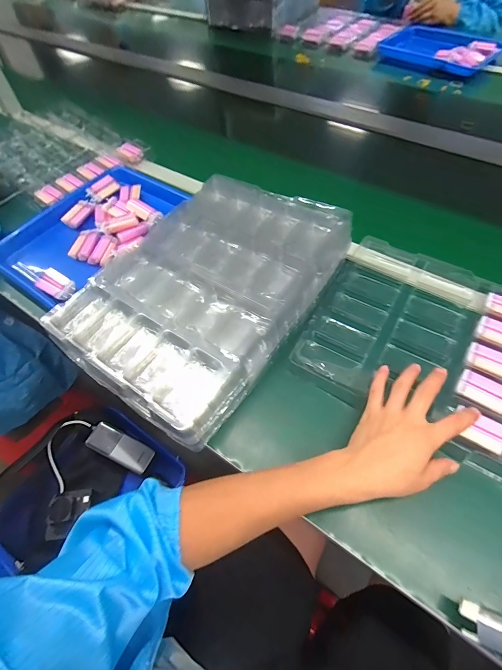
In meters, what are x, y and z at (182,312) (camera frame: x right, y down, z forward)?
(-0.098, -0.032, 0.486)

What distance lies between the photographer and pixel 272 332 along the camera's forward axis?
453 mm

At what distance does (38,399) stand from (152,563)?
0.873 metres

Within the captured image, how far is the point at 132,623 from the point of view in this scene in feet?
0.947

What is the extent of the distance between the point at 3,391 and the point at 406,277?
39.07 inches

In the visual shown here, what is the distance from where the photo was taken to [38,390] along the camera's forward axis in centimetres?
96.7

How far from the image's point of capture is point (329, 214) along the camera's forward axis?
0.543m

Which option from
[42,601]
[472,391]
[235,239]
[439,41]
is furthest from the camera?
[439,41]

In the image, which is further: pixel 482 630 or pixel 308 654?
pixel 308 654

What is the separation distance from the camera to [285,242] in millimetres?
529

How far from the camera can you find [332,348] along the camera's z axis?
0.498 m

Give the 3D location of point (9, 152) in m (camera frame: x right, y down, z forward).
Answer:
(-0.633, -0.477, 0.896)

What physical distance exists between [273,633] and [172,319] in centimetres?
43.0

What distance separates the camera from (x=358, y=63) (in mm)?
1194

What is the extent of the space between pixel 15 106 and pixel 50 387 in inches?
31.62

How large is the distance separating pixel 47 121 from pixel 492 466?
121.0cm

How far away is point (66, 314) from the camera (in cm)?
50.9

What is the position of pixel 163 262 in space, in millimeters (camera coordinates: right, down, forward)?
(-145, -119, 559)

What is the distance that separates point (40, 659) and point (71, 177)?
850mm

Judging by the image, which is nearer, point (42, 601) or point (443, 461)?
point (42, 601)

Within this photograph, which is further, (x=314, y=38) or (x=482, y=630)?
(x=314, y=38)

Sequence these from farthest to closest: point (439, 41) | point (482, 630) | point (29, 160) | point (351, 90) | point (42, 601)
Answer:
point (351, 90)
point (439, 41)
point (29, 160)
point (482, 630)
point (42, 601)

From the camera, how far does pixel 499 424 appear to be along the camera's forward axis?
41.4 centimetres
